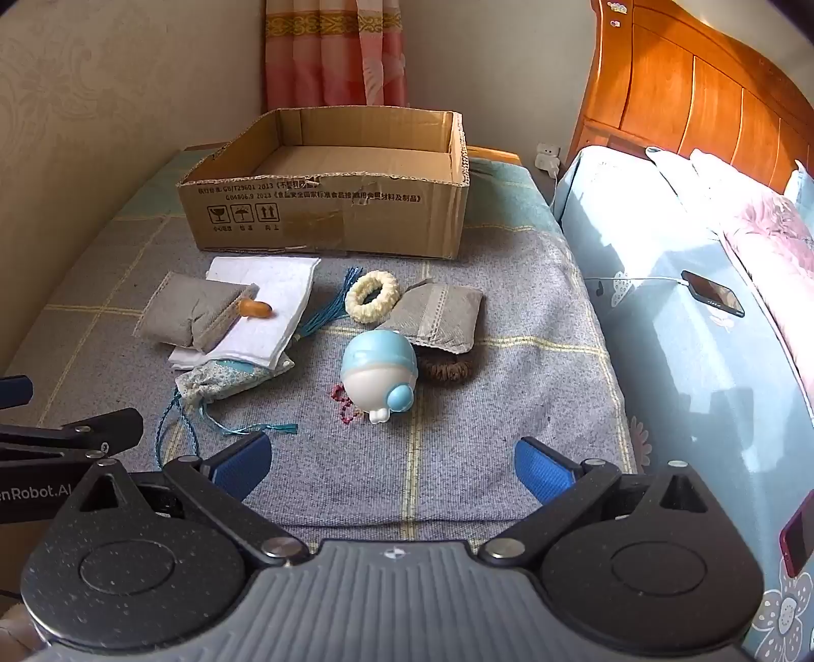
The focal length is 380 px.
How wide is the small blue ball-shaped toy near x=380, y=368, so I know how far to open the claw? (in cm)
4.5 cm
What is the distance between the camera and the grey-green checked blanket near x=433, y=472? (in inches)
8.2 in
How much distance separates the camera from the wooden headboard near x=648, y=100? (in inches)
30.8 in
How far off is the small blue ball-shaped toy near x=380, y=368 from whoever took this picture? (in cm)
20.6 cm
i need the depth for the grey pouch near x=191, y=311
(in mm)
244 mm
